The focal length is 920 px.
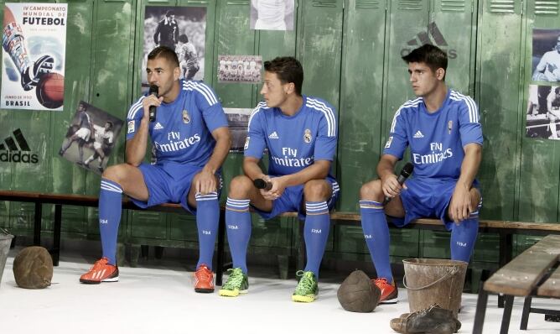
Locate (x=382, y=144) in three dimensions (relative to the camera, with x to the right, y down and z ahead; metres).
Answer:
(0.60, -0.13, 5.35)

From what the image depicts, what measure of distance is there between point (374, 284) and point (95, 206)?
6.41ft

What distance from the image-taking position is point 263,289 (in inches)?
185

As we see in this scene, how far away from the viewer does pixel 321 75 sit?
5406mm

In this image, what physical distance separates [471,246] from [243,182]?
1149 mm

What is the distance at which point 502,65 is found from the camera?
5184 mm

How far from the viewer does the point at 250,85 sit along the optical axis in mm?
5492

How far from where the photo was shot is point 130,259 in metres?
5.58

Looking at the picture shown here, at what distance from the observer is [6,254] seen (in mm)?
3988

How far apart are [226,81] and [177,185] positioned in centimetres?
91

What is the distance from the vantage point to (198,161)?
4992 mm

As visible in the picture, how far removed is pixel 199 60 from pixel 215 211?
1.26 meters

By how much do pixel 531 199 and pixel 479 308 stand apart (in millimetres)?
2870

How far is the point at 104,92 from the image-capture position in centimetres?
570

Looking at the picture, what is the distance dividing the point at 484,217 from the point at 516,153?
41 centimetres

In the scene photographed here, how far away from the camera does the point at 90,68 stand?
5727mm

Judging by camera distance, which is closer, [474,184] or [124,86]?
[474,184]

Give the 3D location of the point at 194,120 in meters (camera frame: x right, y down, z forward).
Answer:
(-0.47, -0.25, 4.97)

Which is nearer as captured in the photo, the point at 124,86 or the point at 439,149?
the point at 439,149

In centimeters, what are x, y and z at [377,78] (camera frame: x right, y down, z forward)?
(57, -52, 534)
